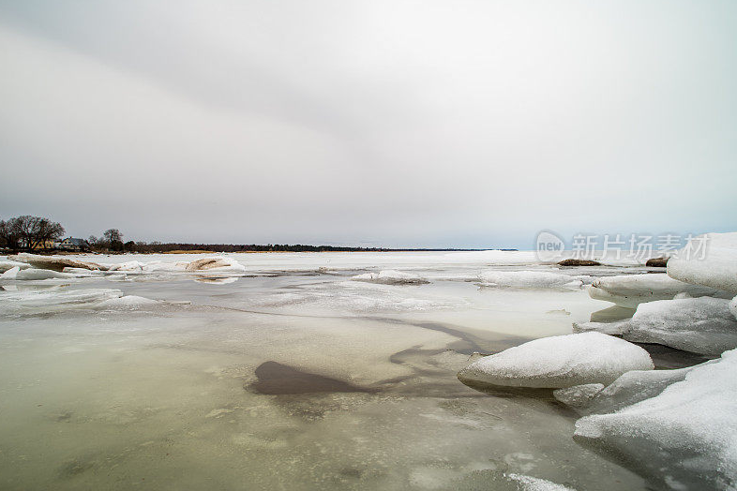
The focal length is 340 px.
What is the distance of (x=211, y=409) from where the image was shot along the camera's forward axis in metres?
1.70

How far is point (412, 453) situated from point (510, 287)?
25.3ft

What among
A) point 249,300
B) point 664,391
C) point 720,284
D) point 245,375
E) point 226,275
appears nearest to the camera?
point 664,391

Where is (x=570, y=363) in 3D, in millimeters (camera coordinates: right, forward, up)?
(1214, 2026, -710)

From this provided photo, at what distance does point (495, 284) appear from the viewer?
8.62m

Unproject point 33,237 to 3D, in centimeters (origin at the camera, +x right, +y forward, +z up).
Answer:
(-4518, 4585, 99)

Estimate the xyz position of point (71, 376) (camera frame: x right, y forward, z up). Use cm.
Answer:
(-186, 213, -83)

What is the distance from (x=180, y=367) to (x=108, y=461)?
3.65ft

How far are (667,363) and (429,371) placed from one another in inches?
68.3

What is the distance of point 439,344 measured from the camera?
2994 mm

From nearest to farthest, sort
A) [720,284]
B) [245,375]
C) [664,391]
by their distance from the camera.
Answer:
[664,391] → [245,375] → [720,284]

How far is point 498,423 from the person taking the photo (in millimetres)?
1576

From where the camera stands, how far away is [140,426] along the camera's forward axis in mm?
1521

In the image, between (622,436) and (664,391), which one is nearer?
(622,436)

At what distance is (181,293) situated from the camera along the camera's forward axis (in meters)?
6.84

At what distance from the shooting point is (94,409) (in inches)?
66.4

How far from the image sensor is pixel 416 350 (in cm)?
279

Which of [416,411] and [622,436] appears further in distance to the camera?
[416,411]

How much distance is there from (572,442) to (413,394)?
79cm

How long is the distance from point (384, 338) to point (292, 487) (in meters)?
2.11

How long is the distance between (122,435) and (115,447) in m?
0.10

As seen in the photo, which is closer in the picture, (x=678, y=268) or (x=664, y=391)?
(x=664, y=391)

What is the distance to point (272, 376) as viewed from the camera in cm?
220
